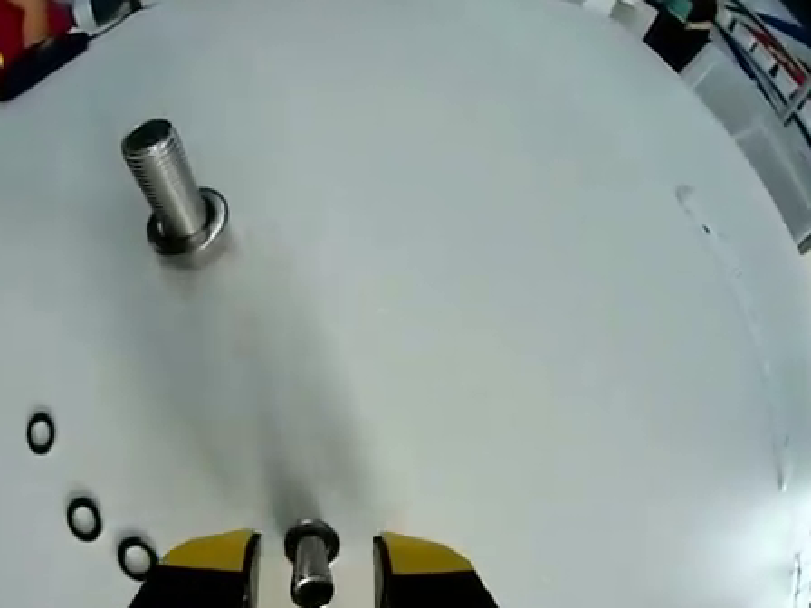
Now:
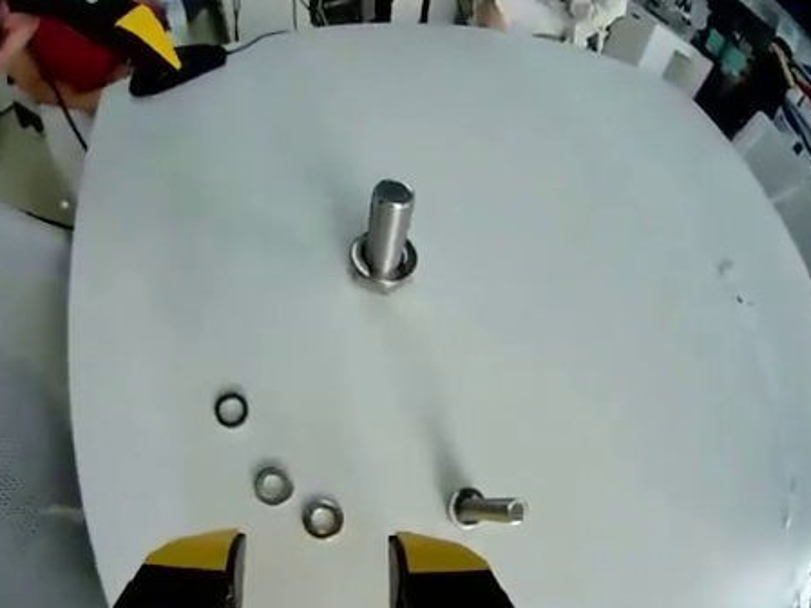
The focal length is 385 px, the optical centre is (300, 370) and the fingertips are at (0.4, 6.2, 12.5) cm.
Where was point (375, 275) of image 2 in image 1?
[182, 246]
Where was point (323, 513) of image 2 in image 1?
[138, 546]
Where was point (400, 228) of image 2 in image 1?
[179, 177]
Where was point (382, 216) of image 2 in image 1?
[145, 168]
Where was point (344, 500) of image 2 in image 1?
[159, 531]
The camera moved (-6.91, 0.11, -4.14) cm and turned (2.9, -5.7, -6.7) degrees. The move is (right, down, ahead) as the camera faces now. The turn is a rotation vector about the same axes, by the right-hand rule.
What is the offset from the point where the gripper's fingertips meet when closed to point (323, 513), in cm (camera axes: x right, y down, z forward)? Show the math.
Match in image 1: (138, 546)
Lens distortion: too large to triangulate
Depth by eye: about 17.5 cm
Right of the camera: about 1.1 cm
Down from the camera: about 6.8 cm
Offset = (right, down, depth) - fingertips = (1.1, 6.8, 17.5) - (0.4, 6.2, 12.5) = (0.7, 0.6, 5.0) cm
Would the fingertips close on that exact spot? no
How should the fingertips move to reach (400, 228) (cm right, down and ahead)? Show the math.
Match in image 1: (179, 177)
Lens distortion: too large to triangulate
Depth by eye: about 16.4 cm
Right of the camera: about 4.6 cm
Down from the camera: about -6.5 cm
Offset = (right, down, depth) - fingertips = (4.6, -6.5, 16.4) - (0.4, 6.2, 12.5) = (4.2, -12.7, 3.9) cm
Would the fingertips close on that exact spot? no
